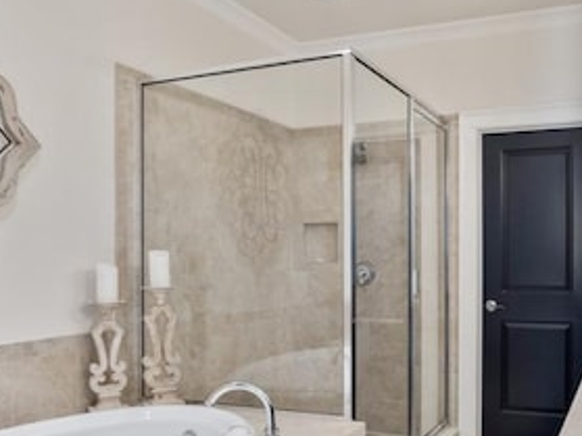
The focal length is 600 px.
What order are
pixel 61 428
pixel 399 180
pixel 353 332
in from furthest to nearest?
pixel 399 180 > pixel 353 332 > pixel 61 428

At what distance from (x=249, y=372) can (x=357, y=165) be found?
1.13 metres

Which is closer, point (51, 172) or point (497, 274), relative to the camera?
point (51, 172)

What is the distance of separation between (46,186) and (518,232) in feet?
8.17

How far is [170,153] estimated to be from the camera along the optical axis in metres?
2.97

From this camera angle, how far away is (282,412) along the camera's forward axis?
2.70 m

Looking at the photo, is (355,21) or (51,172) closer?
(51,172)

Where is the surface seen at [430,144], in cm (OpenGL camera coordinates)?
(85, 43, -357)

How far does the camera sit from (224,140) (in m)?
3.13

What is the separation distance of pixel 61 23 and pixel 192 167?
31.4 inches

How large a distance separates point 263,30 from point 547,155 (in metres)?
1.86

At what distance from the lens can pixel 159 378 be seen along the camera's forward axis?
271 cm

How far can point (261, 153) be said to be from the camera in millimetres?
3169

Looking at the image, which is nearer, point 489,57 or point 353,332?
point 353,332

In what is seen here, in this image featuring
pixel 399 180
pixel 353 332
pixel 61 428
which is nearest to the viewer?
pixel 61 428

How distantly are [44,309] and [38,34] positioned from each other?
1.04 meters

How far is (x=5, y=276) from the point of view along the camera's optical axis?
2.32 metres

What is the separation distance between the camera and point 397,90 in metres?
3.24

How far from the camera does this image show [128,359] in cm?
282

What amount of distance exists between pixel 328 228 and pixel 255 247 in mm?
447

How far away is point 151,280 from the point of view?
2.77 m

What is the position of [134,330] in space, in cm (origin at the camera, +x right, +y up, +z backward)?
(-70, -53, -288)

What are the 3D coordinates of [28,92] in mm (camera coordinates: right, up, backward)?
(-940, 447, -2449)
